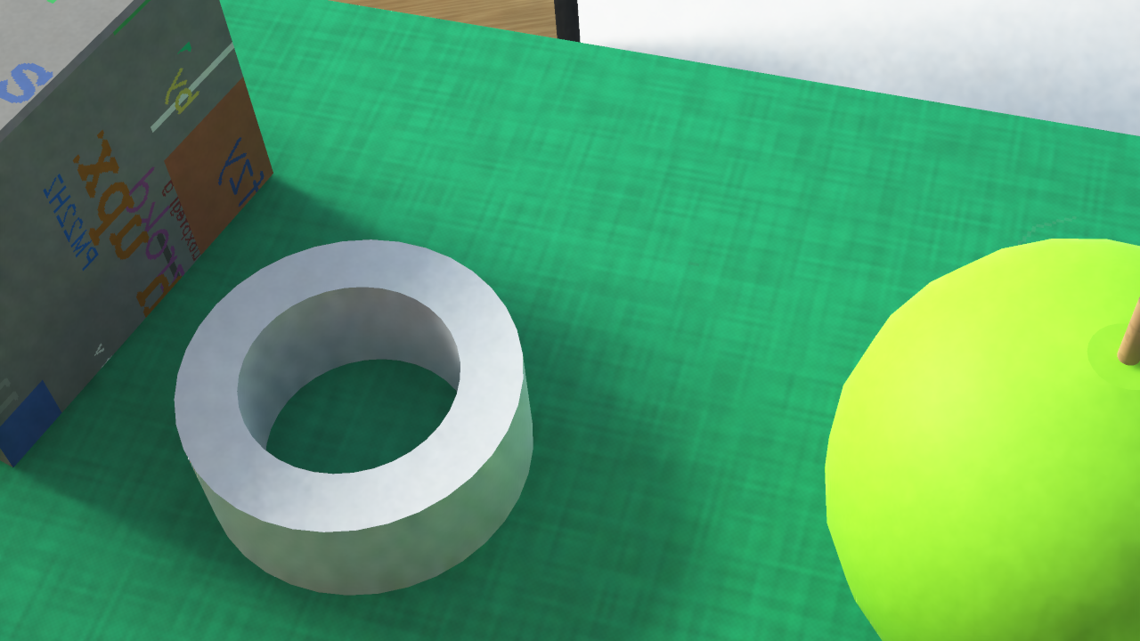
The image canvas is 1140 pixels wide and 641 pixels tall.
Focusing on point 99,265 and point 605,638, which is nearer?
point 605,638

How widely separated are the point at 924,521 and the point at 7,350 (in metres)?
0.133

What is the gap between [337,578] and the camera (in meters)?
0.223

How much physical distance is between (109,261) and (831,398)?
0.112 metres

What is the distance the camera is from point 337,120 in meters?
0.282

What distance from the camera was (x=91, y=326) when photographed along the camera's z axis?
246 millimetres

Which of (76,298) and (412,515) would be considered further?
(76,298)

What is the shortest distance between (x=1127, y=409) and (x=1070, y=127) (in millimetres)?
111

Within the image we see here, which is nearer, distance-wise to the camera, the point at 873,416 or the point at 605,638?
the point at 873,416

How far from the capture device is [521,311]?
0.256 metres

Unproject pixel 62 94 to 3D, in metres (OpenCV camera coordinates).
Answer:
(-0.070, -0.031, 0.220)

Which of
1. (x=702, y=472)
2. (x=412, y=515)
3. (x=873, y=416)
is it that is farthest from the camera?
(x=702, y=472)

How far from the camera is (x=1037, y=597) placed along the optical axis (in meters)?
0.173

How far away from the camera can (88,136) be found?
22.8 cm

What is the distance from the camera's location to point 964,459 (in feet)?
0.579

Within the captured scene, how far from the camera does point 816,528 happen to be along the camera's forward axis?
0.230 meters

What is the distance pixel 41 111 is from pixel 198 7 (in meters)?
0.033

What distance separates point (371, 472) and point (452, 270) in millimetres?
36

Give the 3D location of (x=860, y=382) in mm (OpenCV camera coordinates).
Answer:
(36, 8, 195)

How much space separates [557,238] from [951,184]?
67 millimetres

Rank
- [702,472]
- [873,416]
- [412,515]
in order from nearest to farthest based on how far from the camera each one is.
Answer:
[873,416], [412,515], [702,472]

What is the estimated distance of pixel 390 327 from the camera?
244 mm

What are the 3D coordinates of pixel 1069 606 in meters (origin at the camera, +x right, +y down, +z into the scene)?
(0.054, 0.031, 0.172)
